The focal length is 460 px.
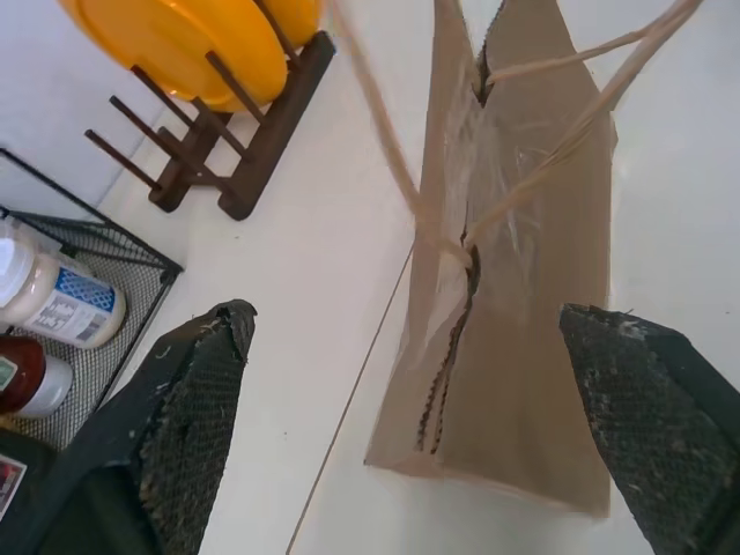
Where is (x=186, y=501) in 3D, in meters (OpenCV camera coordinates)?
(-0.027, 0.033, 0.067)

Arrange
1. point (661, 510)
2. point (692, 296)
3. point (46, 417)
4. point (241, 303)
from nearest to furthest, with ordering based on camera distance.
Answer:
point (661, 510), point (241, 303), point (692, 296), point (46, 417)

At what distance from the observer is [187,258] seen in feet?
1.272

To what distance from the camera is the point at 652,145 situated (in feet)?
0.845

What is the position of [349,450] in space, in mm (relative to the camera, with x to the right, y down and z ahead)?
(-11, 95, 254)

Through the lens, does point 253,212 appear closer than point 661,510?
No

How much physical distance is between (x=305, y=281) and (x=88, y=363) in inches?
8.21

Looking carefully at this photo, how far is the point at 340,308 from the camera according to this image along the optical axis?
0.300m

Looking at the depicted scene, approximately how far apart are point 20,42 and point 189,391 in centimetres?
49.7

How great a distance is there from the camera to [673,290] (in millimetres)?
219

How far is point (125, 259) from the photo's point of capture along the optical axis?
0.417 meters

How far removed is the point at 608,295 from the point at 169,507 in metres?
0.226

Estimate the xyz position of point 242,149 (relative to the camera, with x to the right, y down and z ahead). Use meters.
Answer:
(-0.105, -0.107, 0.373)

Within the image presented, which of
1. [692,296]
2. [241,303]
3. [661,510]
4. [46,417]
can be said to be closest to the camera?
[661,510]

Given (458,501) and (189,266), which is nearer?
(458,501)

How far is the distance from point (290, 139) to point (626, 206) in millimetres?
274

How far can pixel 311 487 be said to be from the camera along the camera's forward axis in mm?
252

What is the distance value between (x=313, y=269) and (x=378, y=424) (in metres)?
0.121

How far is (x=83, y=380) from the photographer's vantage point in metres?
0.368

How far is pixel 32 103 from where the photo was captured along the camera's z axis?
0.429 metres

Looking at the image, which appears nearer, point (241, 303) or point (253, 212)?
point (241, 303)

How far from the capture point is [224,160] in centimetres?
42.5

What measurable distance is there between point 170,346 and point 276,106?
36.7 cm
